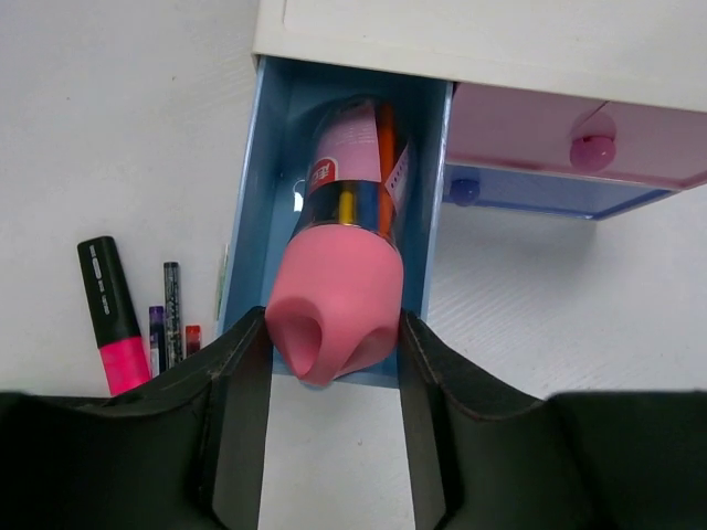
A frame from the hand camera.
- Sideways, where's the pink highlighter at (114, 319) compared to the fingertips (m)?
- left by 0.153 m
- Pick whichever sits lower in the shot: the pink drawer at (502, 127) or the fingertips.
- the fingertips
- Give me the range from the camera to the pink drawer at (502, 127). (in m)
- around 0.194 m
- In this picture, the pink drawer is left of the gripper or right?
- right
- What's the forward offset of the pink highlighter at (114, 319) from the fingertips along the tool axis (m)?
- around 0.072 m
